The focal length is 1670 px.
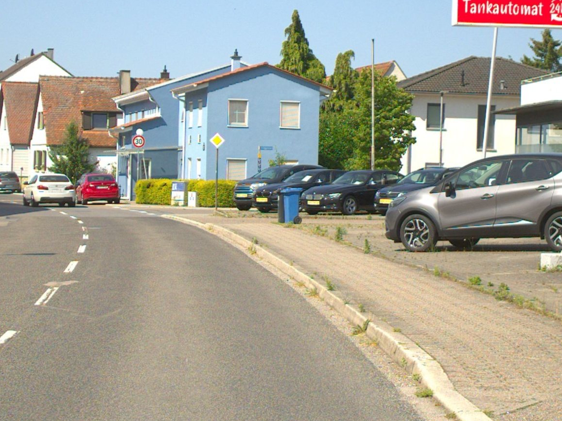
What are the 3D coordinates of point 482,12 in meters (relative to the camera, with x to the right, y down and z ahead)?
(2.59, -2.53, 21.42)

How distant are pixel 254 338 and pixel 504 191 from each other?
12524 millimetres

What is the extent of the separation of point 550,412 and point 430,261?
13.7 m

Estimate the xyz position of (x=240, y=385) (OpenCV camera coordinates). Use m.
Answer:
(-0.28, 1.21, 11.63)

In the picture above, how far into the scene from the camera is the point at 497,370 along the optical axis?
472 inches

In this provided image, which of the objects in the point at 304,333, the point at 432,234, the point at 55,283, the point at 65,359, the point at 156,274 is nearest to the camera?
the point at 65,359

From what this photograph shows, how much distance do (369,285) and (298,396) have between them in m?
8.70

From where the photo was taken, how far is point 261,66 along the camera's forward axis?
3078 inches

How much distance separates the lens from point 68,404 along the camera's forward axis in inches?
419

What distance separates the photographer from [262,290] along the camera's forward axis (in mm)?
20622

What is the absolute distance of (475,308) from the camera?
16628 millimetres

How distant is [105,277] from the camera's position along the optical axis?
74.8 ft

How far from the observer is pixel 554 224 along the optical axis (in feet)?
86.0

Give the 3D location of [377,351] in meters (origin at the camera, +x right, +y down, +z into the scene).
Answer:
(0.80, 1.16, 13.88)

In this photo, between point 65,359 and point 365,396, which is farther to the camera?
point 65,359

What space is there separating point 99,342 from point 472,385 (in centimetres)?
421

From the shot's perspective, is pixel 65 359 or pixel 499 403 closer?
pixel 499 403

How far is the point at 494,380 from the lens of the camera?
11555 mm

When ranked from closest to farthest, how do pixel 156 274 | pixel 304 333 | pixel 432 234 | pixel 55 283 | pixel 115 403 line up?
1. pixel 115 403
2. pixel 304 333
3. pixel 55 283
4. pixel 156 274
5. pixel 432 234

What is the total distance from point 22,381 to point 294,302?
7161mm

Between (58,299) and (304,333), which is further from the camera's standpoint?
(58,299)

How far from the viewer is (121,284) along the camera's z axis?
21540 mm

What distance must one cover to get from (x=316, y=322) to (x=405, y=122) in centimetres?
4911
